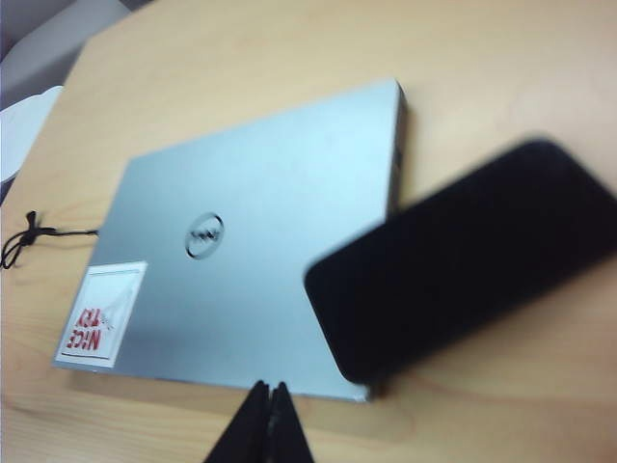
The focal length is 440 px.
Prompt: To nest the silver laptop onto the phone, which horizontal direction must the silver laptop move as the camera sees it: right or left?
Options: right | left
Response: right

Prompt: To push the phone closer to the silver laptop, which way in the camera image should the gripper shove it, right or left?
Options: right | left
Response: left

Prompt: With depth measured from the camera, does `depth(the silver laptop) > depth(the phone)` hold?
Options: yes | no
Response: yes

